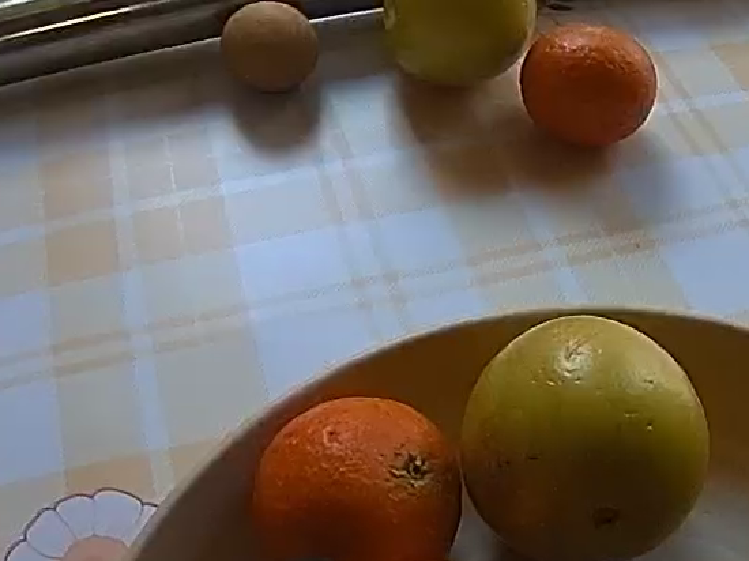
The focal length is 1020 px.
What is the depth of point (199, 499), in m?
0.18
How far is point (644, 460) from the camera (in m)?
0.17
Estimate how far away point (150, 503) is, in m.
0.21
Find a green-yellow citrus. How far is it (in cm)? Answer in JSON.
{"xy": [583, 439], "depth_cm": 17.3}
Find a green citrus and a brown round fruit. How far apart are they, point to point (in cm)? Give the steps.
Green citrus: pixel (460, 3), depth ≈ 26.8 cm
Brown round fruit: pixel (270, 46), depth ≈ 28.0 cm
Gap in the image plane ≈ 5.5 cm
Depth gap = 28.0 - 26.8 = 1.2 cm
Straight-line distance = √(gap in the image plane² + depth gap²) = √(5.5² + 1.2²) = 5.6 cm
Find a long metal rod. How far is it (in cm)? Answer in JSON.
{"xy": [66, 3], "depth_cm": 27.9}
